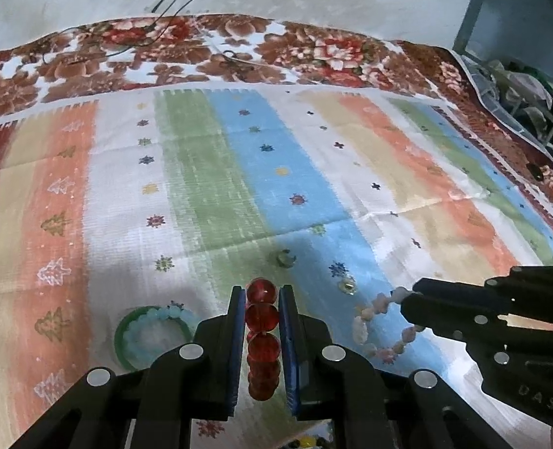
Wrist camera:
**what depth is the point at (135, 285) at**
~28.1 cm

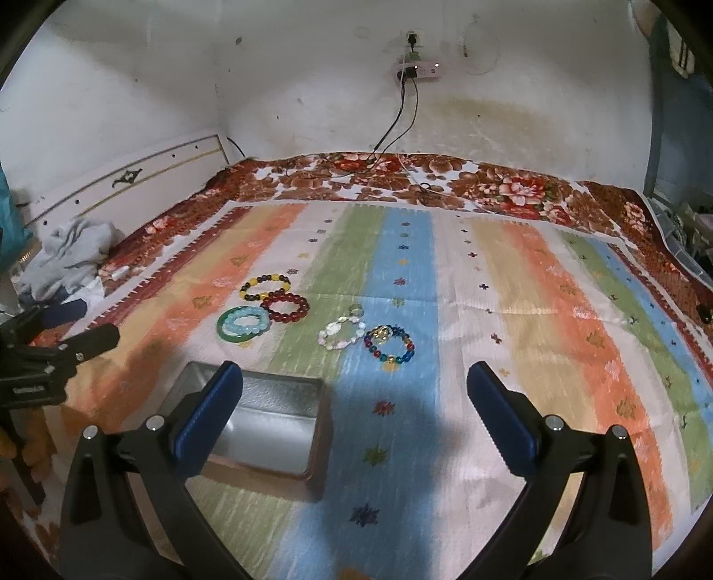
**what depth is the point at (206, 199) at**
~86.7 cm

